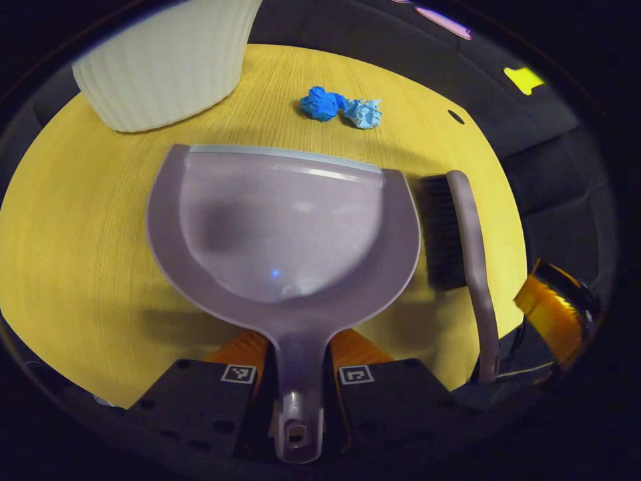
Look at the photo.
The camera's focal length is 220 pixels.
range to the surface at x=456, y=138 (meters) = 0.328
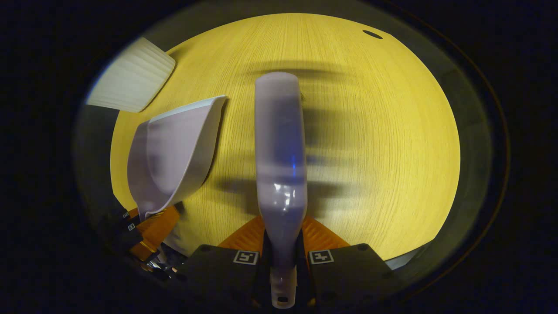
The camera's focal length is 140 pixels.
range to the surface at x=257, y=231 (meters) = 0.094
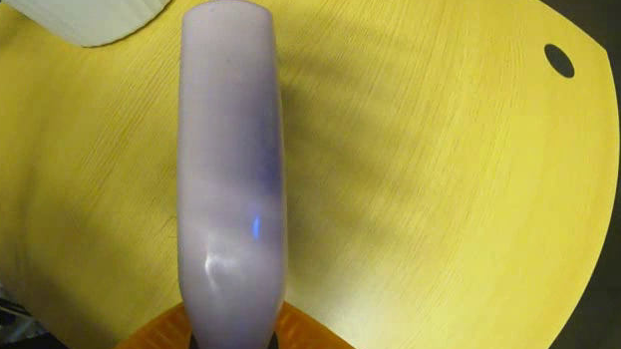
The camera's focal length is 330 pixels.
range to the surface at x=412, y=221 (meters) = 0.176
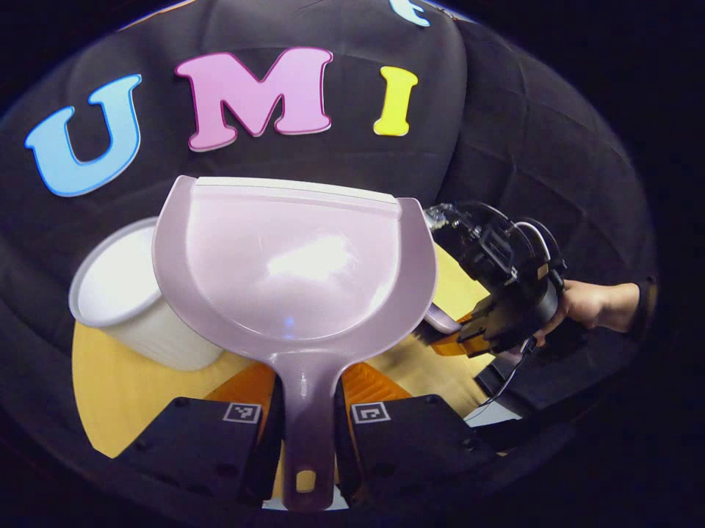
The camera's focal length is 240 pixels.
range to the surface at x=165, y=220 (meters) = 0.111
